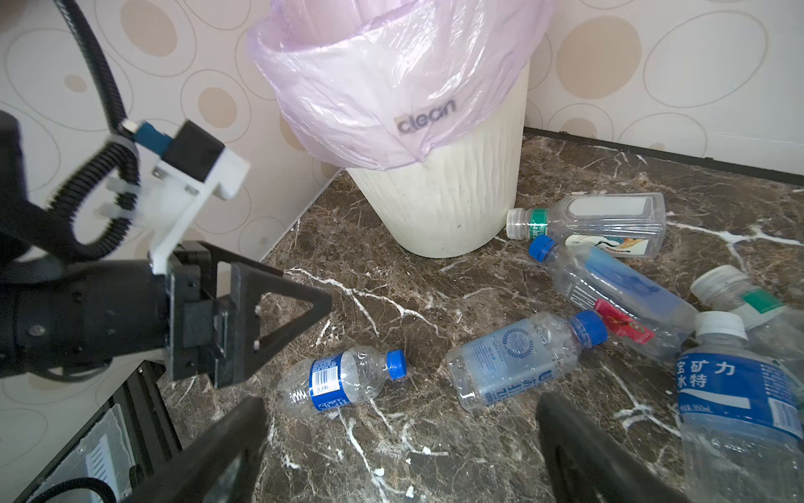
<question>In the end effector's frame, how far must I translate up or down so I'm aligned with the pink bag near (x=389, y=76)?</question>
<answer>Up 9.9 cm.</answer>
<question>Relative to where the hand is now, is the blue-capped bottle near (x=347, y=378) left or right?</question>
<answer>Left.</answer>
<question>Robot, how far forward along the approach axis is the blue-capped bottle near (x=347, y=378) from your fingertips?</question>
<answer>16.6 cm.</answer>
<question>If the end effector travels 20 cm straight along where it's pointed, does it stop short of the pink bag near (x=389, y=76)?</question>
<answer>No.</answer>
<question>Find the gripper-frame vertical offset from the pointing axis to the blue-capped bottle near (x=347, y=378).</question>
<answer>Down 18.5 cm.</answer>
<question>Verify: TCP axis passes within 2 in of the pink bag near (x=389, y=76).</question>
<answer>No.</answer>
